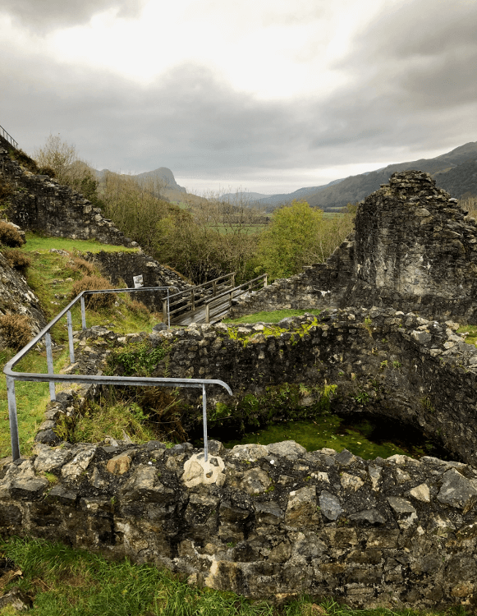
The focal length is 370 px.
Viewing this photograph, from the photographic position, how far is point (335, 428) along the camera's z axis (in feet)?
24.9

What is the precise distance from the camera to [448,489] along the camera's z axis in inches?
136

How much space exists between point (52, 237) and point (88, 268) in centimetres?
744

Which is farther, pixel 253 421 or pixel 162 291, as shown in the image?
pixel 162 291

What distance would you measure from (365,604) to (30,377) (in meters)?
3.77

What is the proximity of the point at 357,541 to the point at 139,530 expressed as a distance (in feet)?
6.52

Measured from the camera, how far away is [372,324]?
8156 mm

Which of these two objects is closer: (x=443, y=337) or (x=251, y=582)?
(x=251, y=582)

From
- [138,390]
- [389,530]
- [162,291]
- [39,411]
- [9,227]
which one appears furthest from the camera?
[162,291]

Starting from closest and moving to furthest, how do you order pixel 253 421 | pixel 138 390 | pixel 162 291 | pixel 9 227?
pixel 138 390 → pixel 253 421 → pixel 9 227 → pixel 162 291

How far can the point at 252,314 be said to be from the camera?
17.3 meters

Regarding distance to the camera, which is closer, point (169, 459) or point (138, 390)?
point (169, 459)

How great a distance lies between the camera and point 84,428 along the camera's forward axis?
475cm

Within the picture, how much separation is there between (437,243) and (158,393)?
1120 centimetres

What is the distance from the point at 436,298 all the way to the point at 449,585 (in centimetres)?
1158

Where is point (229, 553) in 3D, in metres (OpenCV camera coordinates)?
(-0.08, 2.25, 3.37)

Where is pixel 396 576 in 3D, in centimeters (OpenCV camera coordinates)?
(145, 247, 338)

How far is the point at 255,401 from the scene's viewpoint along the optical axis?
7.72 metres

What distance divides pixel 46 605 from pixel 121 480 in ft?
3.38

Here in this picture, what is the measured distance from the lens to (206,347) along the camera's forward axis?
743cm

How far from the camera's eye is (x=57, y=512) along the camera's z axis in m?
3.48

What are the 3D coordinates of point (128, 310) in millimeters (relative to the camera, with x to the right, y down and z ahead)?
(-3659, 68, 12242)

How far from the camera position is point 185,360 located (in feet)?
24.2
